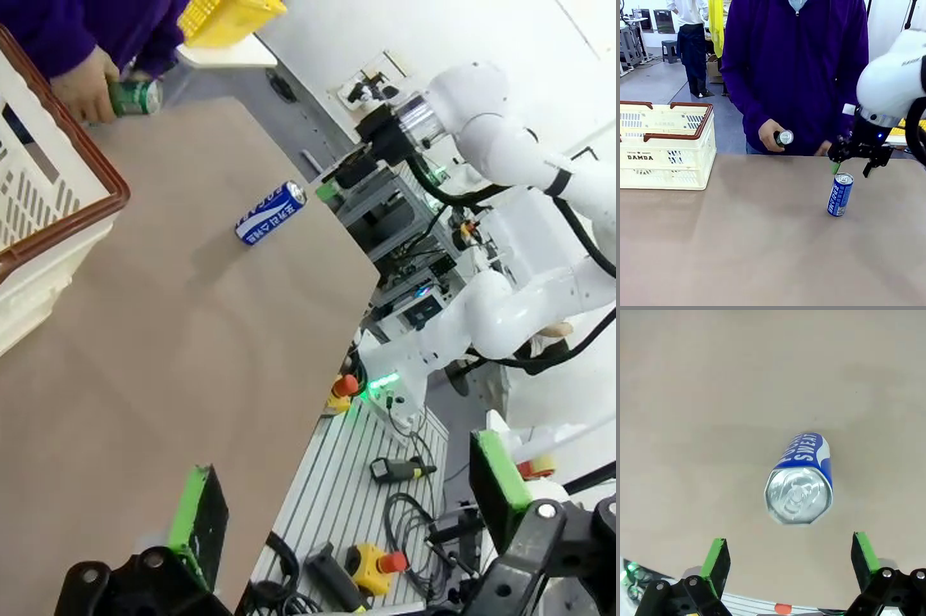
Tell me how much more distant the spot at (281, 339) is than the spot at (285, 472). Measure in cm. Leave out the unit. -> 12.1
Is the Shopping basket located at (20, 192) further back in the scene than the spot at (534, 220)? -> No.
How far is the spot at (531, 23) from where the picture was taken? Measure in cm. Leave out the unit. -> 270.8
